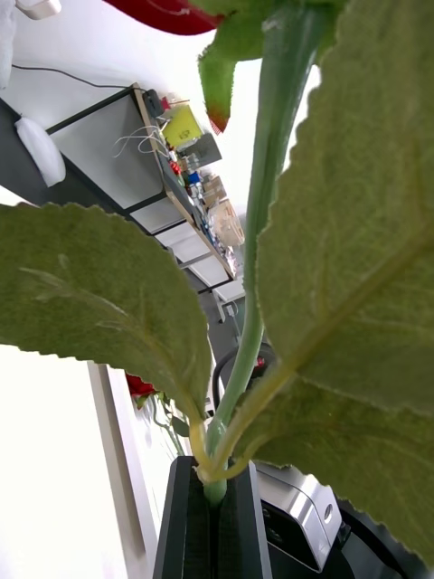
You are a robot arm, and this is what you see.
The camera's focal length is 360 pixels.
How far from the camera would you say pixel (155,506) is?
0.50m
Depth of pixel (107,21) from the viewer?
1.65m
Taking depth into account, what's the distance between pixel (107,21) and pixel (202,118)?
0.83m
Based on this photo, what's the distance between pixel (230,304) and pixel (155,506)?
5.03m
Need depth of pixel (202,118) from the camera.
2.35m
